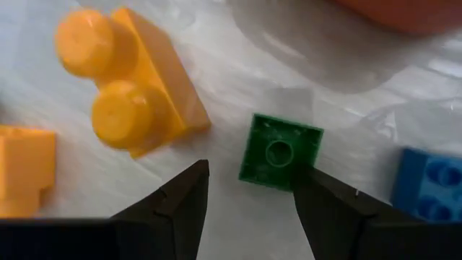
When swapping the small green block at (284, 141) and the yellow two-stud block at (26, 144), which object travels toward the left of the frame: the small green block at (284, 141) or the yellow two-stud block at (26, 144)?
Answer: The small green block
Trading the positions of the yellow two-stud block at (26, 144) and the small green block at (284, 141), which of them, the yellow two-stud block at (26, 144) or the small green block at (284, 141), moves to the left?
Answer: The small green block
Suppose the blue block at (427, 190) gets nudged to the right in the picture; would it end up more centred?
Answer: No
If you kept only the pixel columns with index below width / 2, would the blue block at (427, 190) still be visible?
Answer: No
